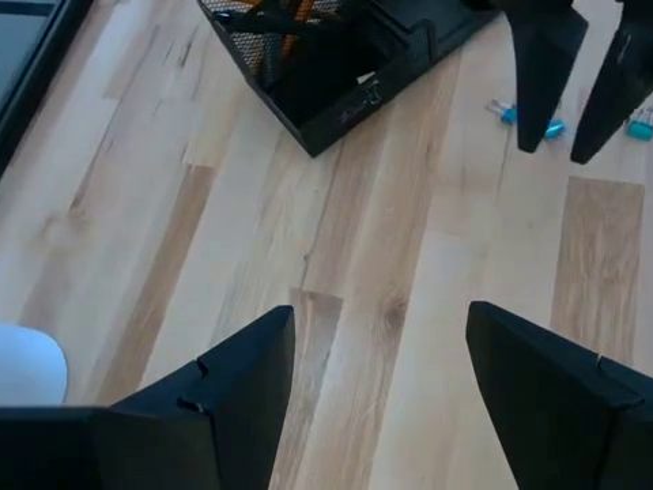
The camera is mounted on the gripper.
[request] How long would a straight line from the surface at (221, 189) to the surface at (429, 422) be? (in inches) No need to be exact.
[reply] 9 in
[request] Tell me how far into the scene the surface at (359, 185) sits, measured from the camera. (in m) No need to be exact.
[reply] 0.33 m
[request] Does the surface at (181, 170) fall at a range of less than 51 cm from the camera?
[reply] yes
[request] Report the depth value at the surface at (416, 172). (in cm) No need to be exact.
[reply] 32 cm
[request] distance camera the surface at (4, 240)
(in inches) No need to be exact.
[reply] 16 in
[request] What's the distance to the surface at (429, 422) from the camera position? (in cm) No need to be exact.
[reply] 26 cm
